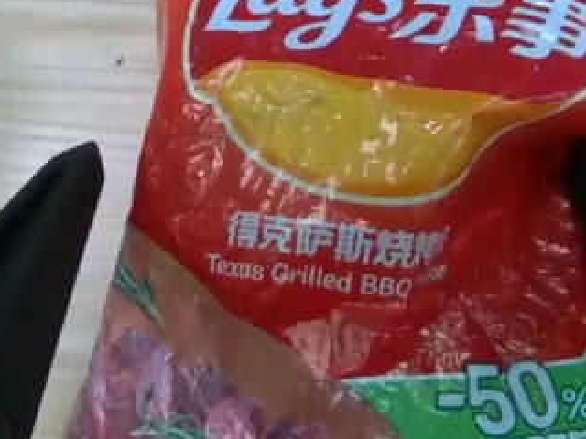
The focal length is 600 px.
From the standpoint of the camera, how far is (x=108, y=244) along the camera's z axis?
0.191 metres

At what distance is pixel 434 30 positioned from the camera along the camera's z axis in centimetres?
9.9

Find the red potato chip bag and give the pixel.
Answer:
[398,21]

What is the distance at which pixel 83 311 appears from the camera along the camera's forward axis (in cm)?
18.6

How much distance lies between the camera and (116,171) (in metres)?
0.196

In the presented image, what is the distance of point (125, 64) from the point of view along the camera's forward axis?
0.203 meters
